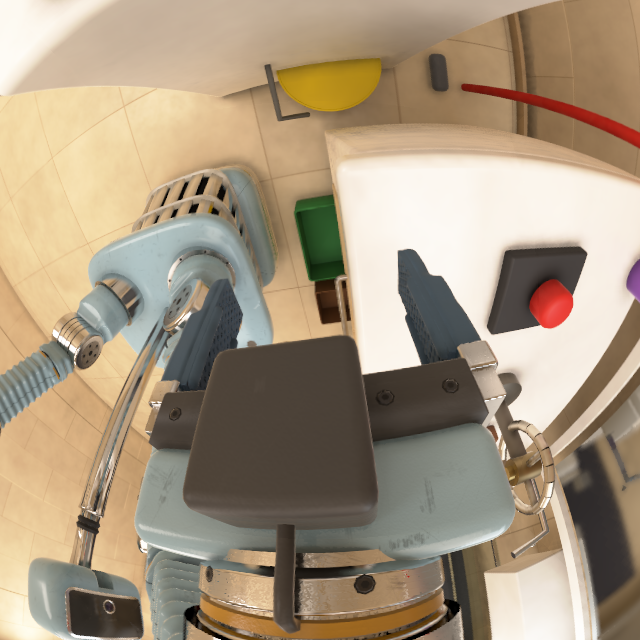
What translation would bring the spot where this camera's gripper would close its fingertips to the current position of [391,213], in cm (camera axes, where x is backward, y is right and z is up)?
(-6.3, 6.4, 7.0)

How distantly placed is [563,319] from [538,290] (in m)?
0.05

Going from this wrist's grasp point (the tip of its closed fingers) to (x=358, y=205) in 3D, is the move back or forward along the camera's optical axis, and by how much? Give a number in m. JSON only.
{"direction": "forward", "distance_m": 0.059}

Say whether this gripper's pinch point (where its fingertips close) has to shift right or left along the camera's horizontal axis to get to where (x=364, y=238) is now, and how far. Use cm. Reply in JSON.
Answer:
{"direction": "right", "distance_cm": 4.2}

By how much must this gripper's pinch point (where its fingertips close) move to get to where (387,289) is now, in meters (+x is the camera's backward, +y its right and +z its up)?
(-0.115, 0.070, 0.010)

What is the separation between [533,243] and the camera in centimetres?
23.2

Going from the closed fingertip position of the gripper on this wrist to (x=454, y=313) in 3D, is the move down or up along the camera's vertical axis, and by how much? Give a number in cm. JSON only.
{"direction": "down", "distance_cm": 1.8}

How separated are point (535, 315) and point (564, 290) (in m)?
0.05

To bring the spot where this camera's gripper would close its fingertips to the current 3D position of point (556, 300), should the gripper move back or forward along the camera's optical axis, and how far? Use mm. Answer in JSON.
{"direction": "forward", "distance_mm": 61}

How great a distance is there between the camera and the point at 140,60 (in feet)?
0.67

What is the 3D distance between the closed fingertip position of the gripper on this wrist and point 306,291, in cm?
112.5

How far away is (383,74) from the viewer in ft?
2.22

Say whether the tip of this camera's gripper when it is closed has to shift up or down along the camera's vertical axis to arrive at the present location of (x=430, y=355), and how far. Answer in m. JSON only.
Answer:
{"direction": "down", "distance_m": 0.036}

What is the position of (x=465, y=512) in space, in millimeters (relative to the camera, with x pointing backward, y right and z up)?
(-41, 29, -39)

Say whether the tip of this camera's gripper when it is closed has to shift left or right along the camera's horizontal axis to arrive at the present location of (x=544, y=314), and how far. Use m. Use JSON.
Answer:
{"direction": "right", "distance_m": 0.243}

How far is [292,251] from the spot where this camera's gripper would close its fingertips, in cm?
102.5

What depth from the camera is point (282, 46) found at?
0.34m

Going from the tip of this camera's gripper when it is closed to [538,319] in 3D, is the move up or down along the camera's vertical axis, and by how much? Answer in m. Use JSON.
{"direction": "down", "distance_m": 0.020}

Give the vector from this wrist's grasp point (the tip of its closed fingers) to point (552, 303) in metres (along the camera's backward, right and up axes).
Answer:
(-0.064, 0.246, -0.003)

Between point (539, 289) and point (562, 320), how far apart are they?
0.161 feet
